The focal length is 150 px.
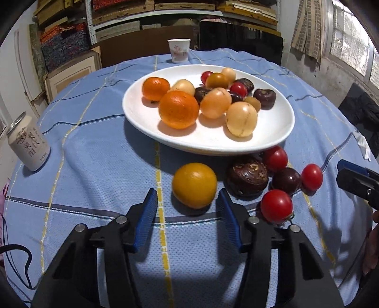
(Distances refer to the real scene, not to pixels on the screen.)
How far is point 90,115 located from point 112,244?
0.257 meters

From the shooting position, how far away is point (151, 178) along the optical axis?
0.142m

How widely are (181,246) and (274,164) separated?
0.383 ft

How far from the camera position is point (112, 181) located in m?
0.137

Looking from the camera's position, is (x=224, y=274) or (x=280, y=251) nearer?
(x=280, y=251)

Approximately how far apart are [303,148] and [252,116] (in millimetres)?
104

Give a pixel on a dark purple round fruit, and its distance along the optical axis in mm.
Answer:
(286, 180), 111 mm

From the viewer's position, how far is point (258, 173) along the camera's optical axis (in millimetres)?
119

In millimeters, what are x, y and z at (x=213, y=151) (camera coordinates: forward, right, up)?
(118, 21, 3)

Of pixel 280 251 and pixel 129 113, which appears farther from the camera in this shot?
pixel 129 113

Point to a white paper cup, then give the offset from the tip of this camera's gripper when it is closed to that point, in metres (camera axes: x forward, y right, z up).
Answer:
(179, 50), offset (0.238, -0.024, 0.365)

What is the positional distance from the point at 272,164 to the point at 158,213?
120mm

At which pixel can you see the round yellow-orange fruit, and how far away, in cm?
[194, 185], 10.5 cm

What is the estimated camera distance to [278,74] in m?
0.359

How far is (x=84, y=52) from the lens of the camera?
2.585 feet

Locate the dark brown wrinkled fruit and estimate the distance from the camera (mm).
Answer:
(247, 178), 116 mm

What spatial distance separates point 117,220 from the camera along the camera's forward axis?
72 mm

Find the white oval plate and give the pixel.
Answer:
[142,114]

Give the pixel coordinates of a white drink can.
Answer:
(28, 144)

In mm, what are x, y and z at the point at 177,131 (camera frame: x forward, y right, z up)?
(169, -12, 29)

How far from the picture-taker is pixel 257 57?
491 mm

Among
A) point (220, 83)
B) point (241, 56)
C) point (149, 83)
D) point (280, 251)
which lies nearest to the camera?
point (280, 251)

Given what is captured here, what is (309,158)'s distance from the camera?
15.1cm
